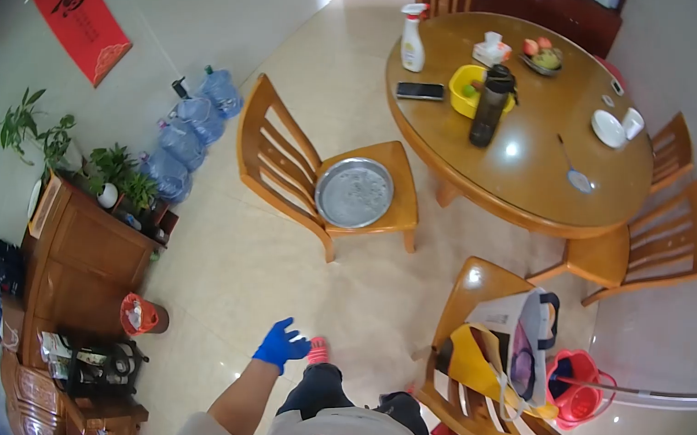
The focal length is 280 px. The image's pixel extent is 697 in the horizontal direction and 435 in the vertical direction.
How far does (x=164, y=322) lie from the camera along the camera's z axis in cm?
149.2

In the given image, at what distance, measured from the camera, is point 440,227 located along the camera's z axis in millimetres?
1459

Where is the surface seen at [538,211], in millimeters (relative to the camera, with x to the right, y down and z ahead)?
(577, -17, 719)

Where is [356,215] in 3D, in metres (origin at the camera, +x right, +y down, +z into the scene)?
(0.029, -0.008, 1.057)

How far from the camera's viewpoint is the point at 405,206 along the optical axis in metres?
1.070

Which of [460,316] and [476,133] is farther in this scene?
[460,316]

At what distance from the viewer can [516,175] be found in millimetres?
724

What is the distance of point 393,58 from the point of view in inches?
38.31

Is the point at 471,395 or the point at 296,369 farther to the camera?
the point at 296,369

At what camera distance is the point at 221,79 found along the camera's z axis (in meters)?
1.850

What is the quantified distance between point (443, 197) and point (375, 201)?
24.55 inches

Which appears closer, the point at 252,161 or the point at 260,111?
the point at 252,161

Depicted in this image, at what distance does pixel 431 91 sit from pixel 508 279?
0.772 meters

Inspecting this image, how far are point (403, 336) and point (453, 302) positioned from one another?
17.29 inches

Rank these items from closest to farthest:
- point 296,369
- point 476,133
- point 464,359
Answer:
point 464,359
point 476,133
point 296,369

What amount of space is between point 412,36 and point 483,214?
1.019 meters

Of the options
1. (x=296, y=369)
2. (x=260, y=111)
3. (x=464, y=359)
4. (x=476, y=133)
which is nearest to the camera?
(x=464, y=359)

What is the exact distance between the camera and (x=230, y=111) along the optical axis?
78.91 inches

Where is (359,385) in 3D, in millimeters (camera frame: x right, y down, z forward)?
(39, 823, 1206)

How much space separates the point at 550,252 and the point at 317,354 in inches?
59.35

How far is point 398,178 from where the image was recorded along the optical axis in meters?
1.101

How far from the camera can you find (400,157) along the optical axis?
115.6 cm

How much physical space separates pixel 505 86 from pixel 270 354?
80.0cm
